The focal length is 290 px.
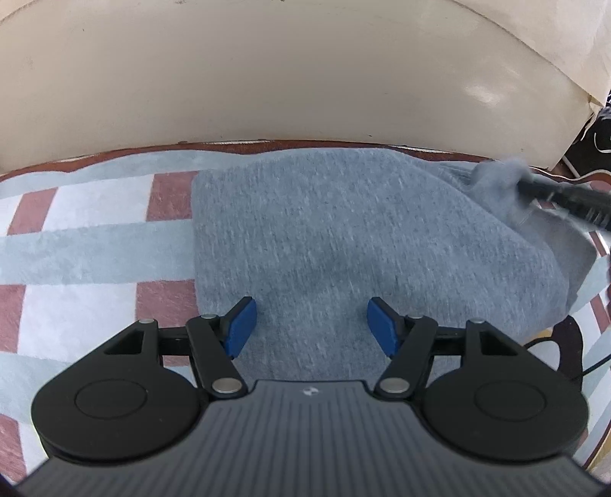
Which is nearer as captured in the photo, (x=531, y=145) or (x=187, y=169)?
(x=187, y=169)

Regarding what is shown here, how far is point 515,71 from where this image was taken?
28.4 cm

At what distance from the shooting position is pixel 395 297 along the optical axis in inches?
6.38

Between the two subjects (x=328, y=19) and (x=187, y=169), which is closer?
(x=328, y=19)

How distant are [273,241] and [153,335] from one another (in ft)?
0.316

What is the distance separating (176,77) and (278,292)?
249mm

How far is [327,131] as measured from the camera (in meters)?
0.342

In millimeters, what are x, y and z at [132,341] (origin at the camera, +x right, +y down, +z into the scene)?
(-62, 32, 82)

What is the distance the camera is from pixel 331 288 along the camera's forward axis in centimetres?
16.0

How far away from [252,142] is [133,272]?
0.692 feet

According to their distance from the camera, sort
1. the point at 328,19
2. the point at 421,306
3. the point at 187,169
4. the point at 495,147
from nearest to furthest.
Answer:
the point at 421,306
the point at 328,19
the point at 187,169
the point at 495,147

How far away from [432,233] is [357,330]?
80mm

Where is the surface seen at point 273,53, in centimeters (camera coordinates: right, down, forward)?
(-3.7, -20.4, 23.9)

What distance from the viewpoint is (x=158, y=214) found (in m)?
0.247

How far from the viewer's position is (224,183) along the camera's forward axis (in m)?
0.187

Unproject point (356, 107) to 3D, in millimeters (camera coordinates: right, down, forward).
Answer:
(60, -180, 319)

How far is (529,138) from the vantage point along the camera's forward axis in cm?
41.2

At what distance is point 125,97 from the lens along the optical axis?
0.745 feet

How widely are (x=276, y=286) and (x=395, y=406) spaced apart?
0.368 feet

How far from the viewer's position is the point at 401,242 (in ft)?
0.556

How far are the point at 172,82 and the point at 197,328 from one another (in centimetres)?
27.2

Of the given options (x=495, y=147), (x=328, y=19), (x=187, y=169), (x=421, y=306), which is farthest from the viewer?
(x=495, y=147)

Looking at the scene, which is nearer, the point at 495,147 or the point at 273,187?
the point at 273,187
